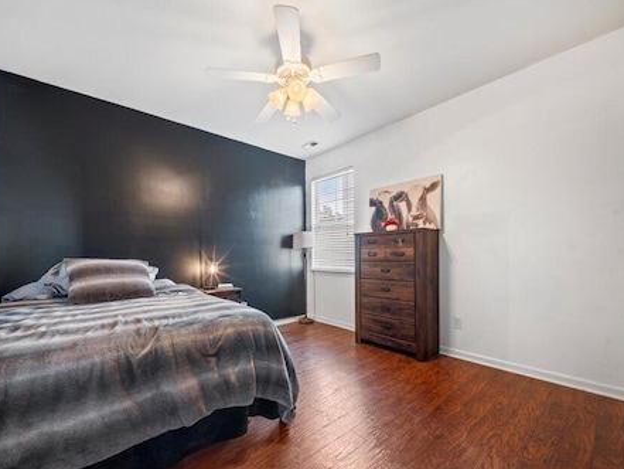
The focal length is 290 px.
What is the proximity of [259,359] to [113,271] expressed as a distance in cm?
153

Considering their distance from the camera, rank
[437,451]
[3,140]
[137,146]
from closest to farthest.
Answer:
[437,451] → [3,140] → [137,146]

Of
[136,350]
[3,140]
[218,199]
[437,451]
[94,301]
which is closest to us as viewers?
[136,350]

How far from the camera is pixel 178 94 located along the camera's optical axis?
283cm

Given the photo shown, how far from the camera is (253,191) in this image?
13.4 feet

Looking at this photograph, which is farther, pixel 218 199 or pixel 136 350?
pixel 218 199

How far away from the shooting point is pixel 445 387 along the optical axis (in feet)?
7.23

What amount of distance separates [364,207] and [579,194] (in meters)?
2.06

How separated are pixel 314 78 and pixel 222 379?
199 centimetres

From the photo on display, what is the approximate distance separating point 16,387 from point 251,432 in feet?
3.83

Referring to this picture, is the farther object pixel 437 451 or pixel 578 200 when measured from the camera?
pixel 578 200

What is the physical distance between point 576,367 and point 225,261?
356cm

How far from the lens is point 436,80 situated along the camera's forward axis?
2737mm

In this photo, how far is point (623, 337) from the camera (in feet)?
6.81

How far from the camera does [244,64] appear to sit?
2.44 m

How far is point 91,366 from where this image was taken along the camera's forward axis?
1100mm

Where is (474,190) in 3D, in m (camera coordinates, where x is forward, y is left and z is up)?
(2.87, -1.54, 0.39)

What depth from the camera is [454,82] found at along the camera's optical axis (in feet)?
9.15

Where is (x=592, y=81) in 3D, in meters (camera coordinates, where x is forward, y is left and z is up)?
(2.30, -2.05, 1.10)

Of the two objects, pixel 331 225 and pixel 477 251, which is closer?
pixel 477 251

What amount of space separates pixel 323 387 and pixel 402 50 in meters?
2.67

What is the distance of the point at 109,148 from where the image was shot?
9.66 feet

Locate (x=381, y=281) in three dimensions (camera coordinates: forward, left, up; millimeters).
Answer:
(3140, -734, -534)
